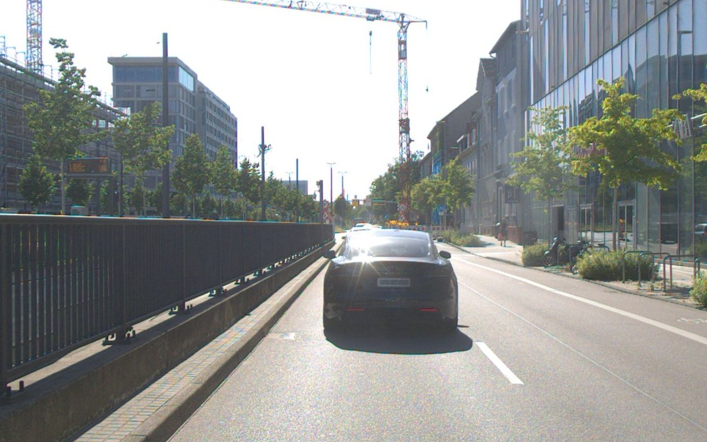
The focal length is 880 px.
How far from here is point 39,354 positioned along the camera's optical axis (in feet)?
18.2

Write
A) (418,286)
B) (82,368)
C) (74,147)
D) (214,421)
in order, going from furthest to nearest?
1. (74,147)
2. (418,286)
3. (214,421)
4. (82,368)

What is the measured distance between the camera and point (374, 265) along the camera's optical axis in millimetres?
11806

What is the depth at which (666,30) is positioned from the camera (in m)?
32.8

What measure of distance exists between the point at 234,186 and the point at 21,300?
2040 inches

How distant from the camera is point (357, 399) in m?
7.97

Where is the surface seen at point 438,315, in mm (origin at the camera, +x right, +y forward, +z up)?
(1131, 11714, -1199)

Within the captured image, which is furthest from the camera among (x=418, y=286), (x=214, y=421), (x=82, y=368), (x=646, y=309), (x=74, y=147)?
(x=74, y=147)

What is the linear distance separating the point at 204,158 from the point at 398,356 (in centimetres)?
3805

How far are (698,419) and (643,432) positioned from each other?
2.74 ft

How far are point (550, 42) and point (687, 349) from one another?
44.8m

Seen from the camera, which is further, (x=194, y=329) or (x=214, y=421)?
(x=194, y=329)

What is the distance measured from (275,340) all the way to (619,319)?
6133mm

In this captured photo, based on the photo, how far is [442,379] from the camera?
8.83 m

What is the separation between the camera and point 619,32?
38.9 m

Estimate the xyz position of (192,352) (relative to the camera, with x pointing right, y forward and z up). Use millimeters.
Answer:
(-1674, 9250, -1300)

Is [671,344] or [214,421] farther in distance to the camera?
[671,344]

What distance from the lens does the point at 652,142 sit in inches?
1087

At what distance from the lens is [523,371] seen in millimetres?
9424

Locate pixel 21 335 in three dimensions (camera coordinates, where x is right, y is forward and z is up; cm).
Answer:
(-195, 527, -64)

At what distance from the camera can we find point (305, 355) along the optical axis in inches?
419

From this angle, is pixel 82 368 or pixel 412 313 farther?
pixel 412 313

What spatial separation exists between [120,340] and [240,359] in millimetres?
2333
